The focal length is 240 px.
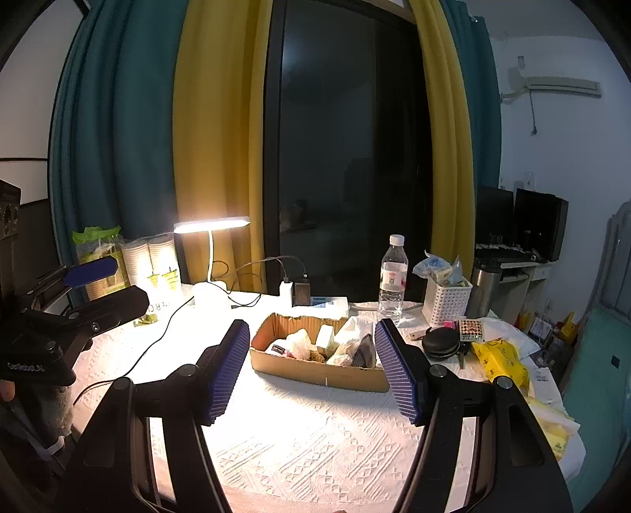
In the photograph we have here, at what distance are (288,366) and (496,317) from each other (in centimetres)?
58.2

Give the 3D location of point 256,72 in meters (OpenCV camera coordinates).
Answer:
(-0.166, -0.563, 0.563)

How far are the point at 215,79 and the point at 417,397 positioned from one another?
0.810 metres

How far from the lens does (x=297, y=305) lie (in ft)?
2.036

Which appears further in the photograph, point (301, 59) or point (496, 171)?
point (496, 171)

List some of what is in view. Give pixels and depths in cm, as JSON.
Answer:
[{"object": "tablecloth", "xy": [316, 434], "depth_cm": 29.5}, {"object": "dark cloth", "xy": [363, 353], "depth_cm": 41.5}, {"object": "yellow packet", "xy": [499, 361], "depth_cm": 32.8}, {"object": "white basket", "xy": [448, 300], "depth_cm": 51.4}, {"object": "beige sponge-like block", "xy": [325, 339], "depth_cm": 42.4}, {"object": "black round case", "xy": [442, 343], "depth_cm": 42.4}]

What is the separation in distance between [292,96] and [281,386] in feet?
3.210

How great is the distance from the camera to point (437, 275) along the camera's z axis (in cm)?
52.3

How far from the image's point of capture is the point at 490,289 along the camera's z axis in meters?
0.501

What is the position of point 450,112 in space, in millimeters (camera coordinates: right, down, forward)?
(614, -645, 803)

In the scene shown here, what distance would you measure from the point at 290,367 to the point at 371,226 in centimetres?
80.7

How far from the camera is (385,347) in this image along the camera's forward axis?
108 millimetres

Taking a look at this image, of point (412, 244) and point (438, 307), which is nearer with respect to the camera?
point (438, 307)

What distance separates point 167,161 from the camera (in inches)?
25.17

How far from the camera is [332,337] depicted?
437 millimetres

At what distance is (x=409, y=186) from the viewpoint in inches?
41.03

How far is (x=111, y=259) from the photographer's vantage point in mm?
173

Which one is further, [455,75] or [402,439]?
[455,75]
